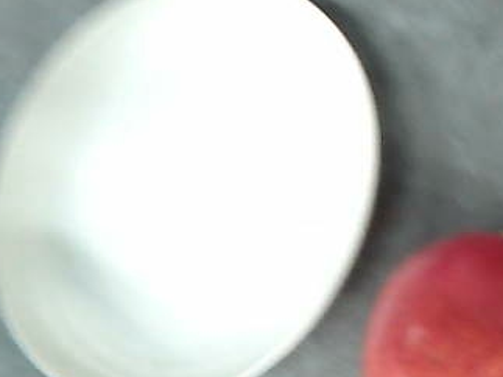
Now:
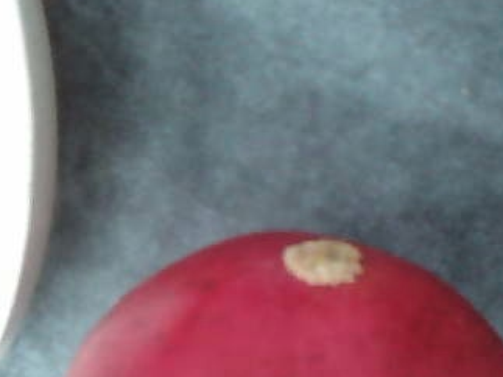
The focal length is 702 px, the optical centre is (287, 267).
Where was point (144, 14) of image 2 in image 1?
[410, 164]
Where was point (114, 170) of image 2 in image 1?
[379, 239]
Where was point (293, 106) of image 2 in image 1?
[486, 208]
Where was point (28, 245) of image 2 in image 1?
[350, 251]
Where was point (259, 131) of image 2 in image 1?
[465, 220]
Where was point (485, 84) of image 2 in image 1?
out of view
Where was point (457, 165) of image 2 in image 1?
out of view
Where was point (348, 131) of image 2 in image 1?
out of view
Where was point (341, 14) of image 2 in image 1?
out of view
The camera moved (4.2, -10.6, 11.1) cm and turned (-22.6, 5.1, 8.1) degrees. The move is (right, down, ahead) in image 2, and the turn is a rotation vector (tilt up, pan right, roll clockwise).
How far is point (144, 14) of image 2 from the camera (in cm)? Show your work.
Same point in image 1: (410, 164)
Lens distortion: small
Corrected for the turn = (410, 164) rotated by (22.6, -5.1, -8.1) degrees = (320, -165)
Disparity in y = -165 - 14 = -179 px
Pixels from centre = -165 - 267 = -432 px
Depth = (focal length * move down - pixels from centre * move ahead) / disparity = (702 * (-10.6) - (-432) * 11.1) / (-179) = (-7441.2 - (-4795.2)) / (-179) = -2646 / (-179) = 14.8 cm
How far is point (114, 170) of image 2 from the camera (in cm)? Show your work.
Same point in image 1: (379, 239)
Lens distortion: small
Corrected for the turn = (379, 239) rotated by (22.6, -5.1, -8.1) degrees = (295, -66)
Disparity in y = -66 - 170 = -236 px
Pixels from centre = -66 - 267 = -333 px
Depth = (focal length * move down - pixels from centre * move ahead) / disparity = (702 * (-10.6) - (-333) * 11.1) / (-236) = (-7441.2 - (-3696.3)) / (-236) = -3744.9 / (-236) = 15.9 cm
